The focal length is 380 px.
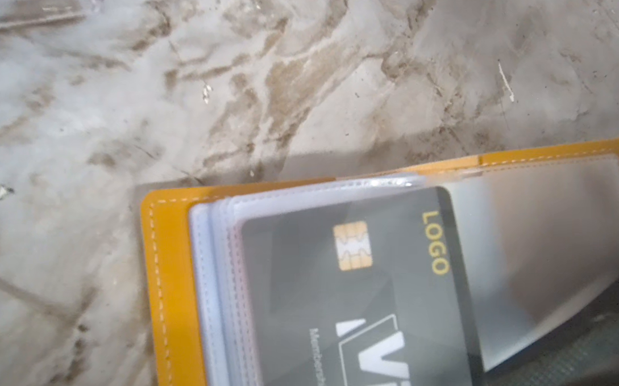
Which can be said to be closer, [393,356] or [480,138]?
[393,356]

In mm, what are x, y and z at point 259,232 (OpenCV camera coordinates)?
(-13, 10, 99)

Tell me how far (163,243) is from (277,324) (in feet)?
0.12

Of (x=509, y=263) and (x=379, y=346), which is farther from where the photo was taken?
(x=509, y=263)

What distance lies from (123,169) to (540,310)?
0.12 meters

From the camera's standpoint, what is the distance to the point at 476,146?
17.9 cm

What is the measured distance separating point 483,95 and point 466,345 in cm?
12.5

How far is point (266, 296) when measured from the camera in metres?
0.10

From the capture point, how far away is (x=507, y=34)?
214 millimetres

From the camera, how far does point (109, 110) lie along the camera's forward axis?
109mm

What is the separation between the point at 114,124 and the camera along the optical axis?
0.355 ft

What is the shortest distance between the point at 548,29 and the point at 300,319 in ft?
0.69

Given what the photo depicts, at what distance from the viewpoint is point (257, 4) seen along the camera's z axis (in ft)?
0.48

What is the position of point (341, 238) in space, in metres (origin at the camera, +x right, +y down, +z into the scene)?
(0.008, 0.012, 0.101)

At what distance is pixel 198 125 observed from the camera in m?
0.12

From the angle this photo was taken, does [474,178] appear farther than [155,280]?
Yes

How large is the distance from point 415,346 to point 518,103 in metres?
0.14

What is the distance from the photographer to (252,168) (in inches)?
4.93

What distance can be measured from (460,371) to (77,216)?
105mm

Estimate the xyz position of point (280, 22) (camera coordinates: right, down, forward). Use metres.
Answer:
(-0.012, -0.055, 0.150)

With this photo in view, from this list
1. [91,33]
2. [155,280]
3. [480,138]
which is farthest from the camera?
[480,138]

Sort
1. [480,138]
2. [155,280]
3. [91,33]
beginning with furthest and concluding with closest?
1. [480,138]
2. [91,33]
3. [155,280]

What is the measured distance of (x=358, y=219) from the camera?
10.3cm
